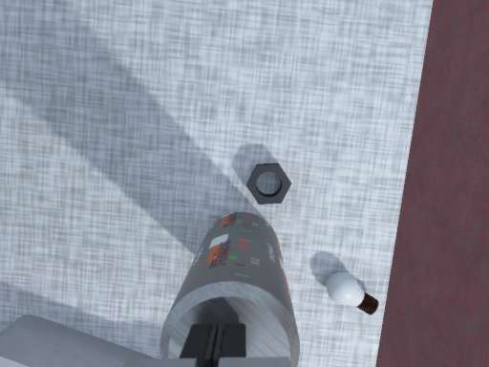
(1) Follow the gripper's pointing line: does it get within 4.8 centimetres of the can? Write 1 for yes and 0 for no.
Solution: 1
(2) Does the direction the gripper faces take it within 2 centimetres of the nut? Write 1 for yes and 0 for no.
Solution: 0
(3) How far must the end effector move forward until its tips are level with the nut? In cm, please. Round it. Don't use digits.
Solution: twelve centimetres
(4) Should the hand be moved left or right to match up with the bulb?
Solution: right
(5) Which direction along the image's vertical axis must the gripper shift to point at the point at column 32, row 353?
Solution: down
(6) Need to align with the point at column 331, row 227: what's my horizontal and vertical correction? In cm, please. Round it. Don't use digits.
Solution: right: seven centimetres, up: three centimetres
(7) Before grasping the point at column 32, row 353, should you move the gripper right? Write 1 for yes and 0 for no.
Solution: 0
